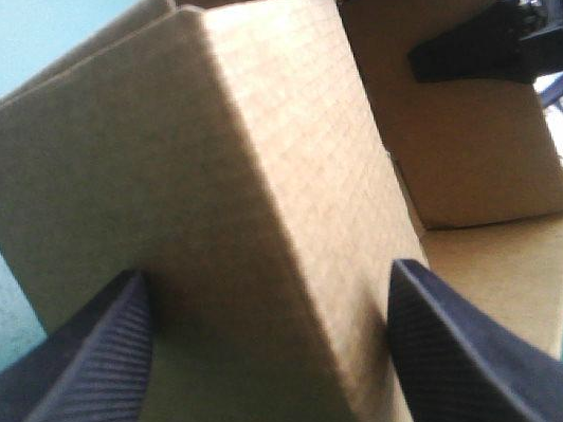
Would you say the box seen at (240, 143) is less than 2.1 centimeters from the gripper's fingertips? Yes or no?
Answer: no
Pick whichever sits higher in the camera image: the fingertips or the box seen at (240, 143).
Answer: the box seen at (240, 143)
